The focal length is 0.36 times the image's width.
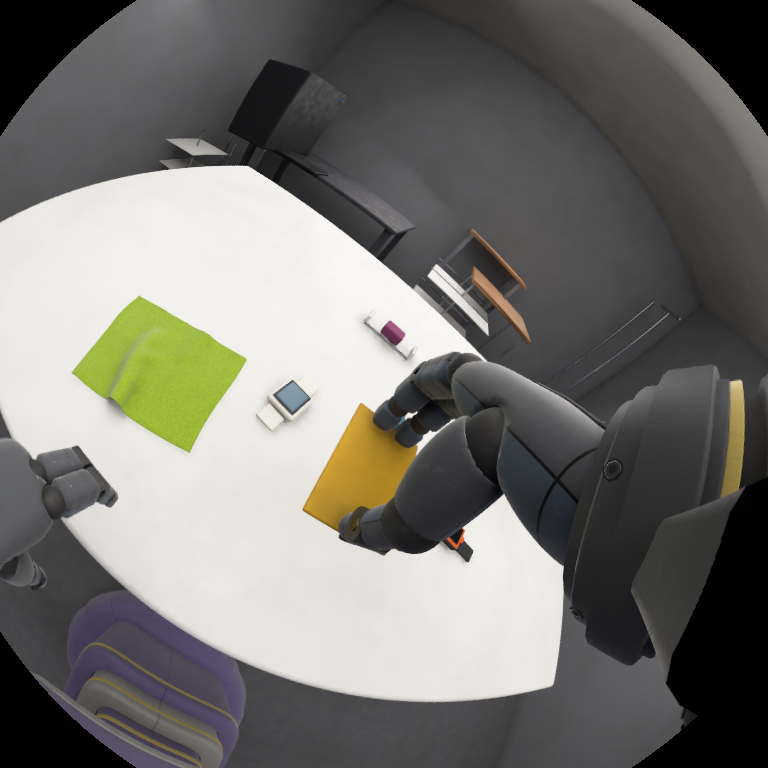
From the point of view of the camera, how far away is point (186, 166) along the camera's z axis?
118.2cm

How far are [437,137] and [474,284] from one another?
143.1 centimetres

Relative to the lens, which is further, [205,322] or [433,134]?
[433,134]

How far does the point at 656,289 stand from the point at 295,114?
3278 mm

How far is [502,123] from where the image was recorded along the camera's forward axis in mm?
1364

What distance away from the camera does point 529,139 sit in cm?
137.5

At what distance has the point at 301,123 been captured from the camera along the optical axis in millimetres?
1112

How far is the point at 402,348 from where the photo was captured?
2.043ft

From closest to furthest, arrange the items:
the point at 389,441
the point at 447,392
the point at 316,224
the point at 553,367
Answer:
the point at 447,392
the point at 389,441
the point at 316,224
the point at 553,367

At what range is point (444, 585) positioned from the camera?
351mm

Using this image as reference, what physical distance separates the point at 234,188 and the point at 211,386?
70.0 centimetres

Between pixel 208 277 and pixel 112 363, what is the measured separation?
9.30 inches

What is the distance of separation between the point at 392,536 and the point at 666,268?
3.222 meters

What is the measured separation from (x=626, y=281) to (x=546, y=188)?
113.4 cm

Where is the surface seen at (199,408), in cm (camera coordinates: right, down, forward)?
(-22.8, 3.0, 28.6)

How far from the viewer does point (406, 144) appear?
1.717 meters

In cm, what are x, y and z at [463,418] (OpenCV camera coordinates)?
(2.3, 1.0, 7.7)

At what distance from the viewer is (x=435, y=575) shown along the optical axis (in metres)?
0.354

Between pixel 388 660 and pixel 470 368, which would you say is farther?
pixel 388 660

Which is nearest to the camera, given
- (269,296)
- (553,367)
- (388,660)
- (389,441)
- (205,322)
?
(389,441)

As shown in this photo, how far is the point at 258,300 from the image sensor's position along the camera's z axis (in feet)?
1.453

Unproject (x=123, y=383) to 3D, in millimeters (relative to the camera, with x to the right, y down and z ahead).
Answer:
(-299, -1, 216)

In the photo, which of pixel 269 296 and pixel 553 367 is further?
pixel 553 367
